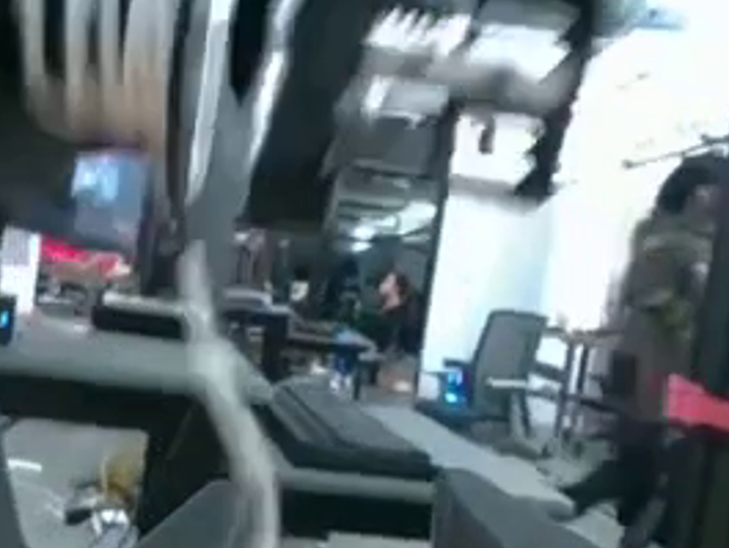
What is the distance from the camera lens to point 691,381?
1.518ft

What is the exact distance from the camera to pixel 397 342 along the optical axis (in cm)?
476.1

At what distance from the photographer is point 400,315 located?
4.775 meters

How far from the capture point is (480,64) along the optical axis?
0.231 m

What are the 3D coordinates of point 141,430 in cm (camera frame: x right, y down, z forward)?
(-21.7, 15.2, 83.8)

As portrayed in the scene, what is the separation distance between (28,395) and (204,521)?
0.797 metres

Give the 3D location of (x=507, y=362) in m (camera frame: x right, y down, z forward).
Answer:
(0.737, 0.475, 4.808)

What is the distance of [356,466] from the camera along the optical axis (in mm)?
897

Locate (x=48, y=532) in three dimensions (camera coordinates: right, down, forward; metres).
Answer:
(-1.167, 0.950, 3.099)

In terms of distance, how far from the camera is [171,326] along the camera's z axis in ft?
4.012

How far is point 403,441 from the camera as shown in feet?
3.213

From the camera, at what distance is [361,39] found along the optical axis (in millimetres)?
218

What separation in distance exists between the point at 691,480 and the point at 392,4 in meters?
0.320

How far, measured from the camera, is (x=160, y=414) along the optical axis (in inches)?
33.08
